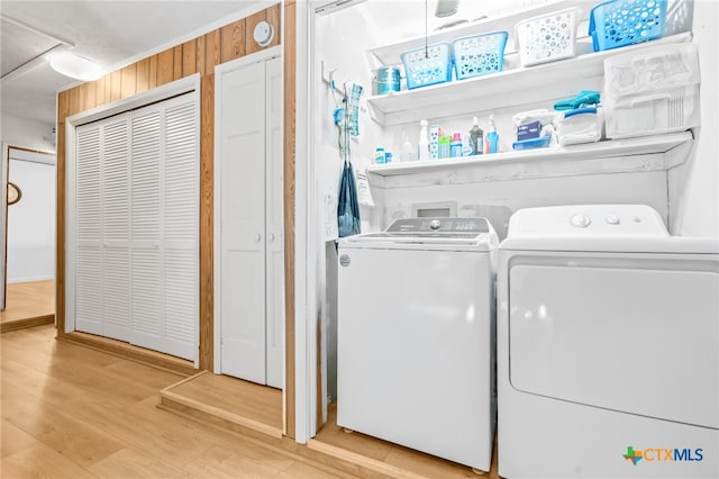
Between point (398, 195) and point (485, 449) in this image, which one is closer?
point (485, 449)

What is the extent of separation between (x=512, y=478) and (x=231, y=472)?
118 centimetres

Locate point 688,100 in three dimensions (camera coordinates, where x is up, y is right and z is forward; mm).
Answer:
(584, 1382, 1358)

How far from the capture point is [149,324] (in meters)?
2.80

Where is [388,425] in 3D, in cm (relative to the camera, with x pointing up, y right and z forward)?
(-85, 13, 148)

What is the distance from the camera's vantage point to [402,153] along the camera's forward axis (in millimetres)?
2207

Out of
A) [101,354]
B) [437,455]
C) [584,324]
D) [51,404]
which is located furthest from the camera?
[101,354]

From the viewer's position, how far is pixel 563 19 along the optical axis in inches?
65.6

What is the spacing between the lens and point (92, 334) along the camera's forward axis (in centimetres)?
323

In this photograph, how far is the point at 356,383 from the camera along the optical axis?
5.08 ft

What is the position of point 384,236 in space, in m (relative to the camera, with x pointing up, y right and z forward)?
(0.01, 0.13, 1.63)

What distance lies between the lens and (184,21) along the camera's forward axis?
2.38 meters

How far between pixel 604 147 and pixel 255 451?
2.26m

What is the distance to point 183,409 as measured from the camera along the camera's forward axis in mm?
1913

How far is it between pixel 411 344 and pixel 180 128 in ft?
8.07

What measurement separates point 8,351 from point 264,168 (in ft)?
9.98

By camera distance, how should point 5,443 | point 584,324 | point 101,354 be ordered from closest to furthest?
1. point 584,324
2. point 5,443
3. point 101,354

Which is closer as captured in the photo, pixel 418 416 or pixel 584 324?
pixel 584 324

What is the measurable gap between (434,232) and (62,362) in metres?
3.25

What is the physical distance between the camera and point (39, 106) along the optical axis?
3.87m

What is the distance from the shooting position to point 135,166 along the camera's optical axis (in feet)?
9.48

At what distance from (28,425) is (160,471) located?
100 centimetres
